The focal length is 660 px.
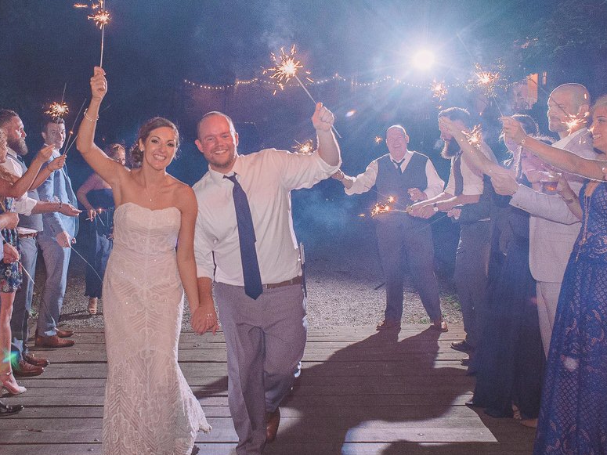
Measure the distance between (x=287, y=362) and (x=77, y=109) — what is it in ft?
69.9

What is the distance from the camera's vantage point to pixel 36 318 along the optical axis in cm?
866

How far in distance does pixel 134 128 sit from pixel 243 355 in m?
22.7

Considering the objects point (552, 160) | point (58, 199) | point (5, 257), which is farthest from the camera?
point (58, 199)

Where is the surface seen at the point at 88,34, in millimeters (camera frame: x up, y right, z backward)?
(6486, -7197, -21186)

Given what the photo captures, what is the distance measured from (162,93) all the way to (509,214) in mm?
21867

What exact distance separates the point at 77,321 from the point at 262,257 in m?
4.79

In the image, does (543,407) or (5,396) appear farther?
(5,396)

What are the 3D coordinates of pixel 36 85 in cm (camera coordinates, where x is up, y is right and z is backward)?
(460, -866, -2033)

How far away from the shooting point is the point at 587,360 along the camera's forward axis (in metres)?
4.01

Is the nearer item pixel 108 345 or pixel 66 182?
pixel 108 345

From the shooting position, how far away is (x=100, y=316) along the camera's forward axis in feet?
27.6

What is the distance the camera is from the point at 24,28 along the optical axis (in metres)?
18.1

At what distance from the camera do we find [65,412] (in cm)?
500

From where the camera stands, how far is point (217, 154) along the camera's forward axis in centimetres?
414

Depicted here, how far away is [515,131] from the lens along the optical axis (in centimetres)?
369

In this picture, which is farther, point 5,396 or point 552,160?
point 5,396

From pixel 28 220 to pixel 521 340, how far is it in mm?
4459

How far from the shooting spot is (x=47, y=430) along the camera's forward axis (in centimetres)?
465

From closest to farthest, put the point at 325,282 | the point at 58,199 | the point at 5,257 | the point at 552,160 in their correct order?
the point at 552,160 < the point at 5,257 < the point at 58,199 < the point at 325,282

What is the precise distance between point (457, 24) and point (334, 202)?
8.37m

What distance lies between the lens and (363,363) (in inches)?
251

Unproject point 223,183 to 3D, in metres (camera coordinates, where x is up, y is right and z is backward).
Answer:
(0.28, -0.52, -4.20)
